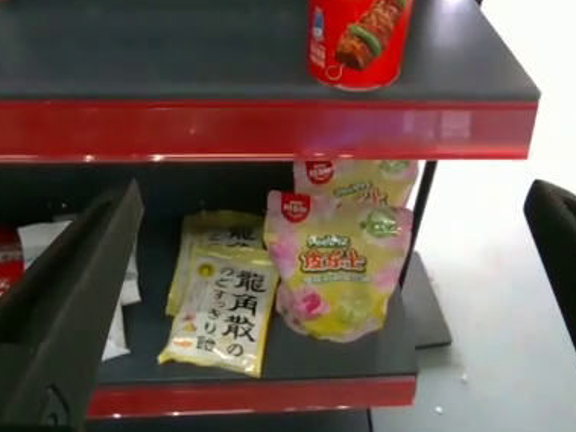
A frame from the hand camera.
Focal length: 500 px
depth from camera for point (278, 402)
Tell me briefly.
The camera sees point (278, 402) at a depth of 64.9 cm.

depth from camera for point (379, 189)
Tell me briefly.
The camera sees point (379, 189) at a depth of 63.4 cm.

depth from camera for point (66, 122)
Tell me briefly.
The camera sees point (66, 122) at a depth of 32.5 cm.

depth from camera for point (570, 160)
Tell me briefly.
The camera sees point (570, 160) at a depth of 182.3 cm.

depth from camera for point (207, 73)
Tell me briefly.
The camera sees point (207, 73) at a depth of 34.6 cm.

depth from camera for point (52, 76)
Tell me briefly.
The camera sees point (52, 76) at a depth of 34.1 cm.

